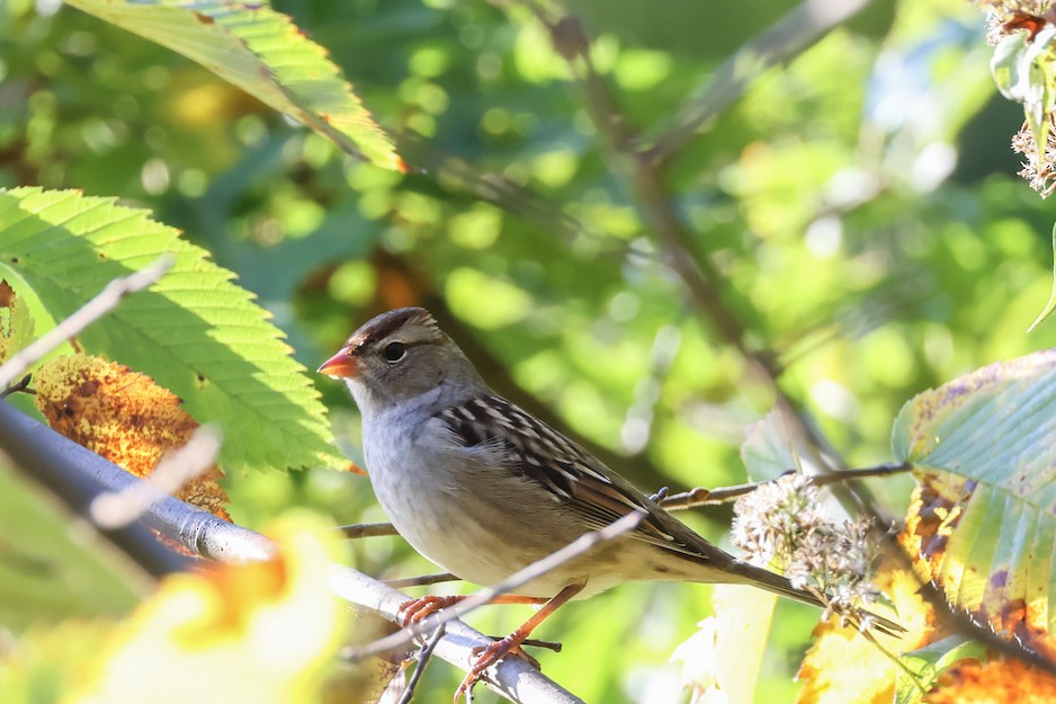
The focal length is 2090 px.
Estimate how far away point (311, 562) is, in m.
0.24
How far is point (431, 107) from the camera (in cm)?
73.4
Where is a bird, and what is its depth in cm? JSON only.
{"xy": [508, 486], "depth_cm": 61.5}
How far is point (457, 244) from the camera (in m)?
0.77
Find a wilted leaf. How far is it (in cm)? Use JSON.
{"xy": [159, 319], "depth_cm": 45.1}
